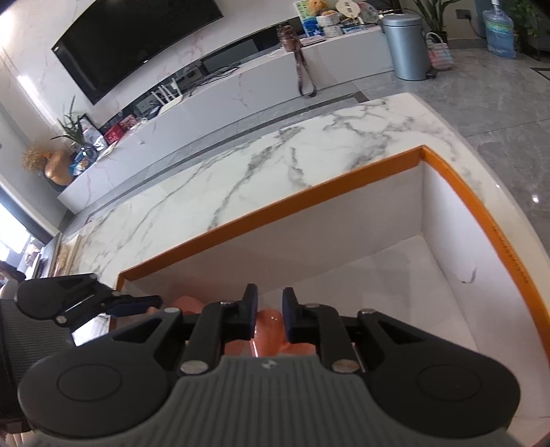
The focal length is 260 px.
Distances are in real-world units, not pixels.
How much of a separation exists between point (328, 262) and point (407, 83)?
4.756ft

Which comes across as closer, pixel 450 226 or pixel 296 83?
pixel 450 226

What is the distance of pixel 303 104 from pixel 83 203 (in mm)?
2222

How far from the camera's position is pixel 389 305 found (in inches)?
8.37

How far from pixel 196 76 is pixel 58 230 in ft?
6.989

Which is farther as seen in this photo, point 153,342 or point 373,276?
point 373,276

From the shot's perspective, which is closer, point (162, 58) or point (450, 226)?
point (450, 226)

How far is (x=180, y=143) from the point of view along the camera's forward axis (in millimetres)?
1699

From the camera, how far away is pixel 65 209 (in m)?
2.155

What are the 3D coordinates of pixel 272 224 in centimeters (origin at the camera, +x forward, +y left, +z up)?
(20.5, -0.1, 0.6)

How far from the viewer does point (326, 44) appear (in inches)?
47.53

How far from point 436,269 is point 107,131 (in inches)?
93.95

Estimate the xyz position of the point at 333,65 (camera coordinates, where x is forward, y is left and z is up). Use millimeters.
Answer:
(1307, -379, 1018)

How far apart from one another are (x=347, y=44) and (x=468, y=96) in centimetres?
76.5

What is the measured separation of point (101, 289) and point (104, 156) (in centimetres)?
205.1

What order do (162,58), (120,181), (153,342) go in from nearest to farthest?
(153,342)
(162,58)
(120,181)

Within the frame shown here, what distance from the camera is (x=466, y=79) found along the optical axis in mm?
979

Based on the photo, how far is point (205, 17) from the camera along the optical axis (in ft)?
3.756

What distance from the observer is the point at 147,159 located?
1.769 m

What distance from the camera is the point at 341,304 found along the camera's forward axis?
234 mm

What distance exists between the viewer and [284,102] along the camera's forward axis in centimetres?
150.7

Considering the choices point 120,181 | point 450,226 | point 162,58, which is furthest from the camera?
point 120,181

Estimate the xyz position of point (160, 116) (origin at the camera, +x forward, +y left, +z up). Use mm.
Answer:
(1517, 757, 788)
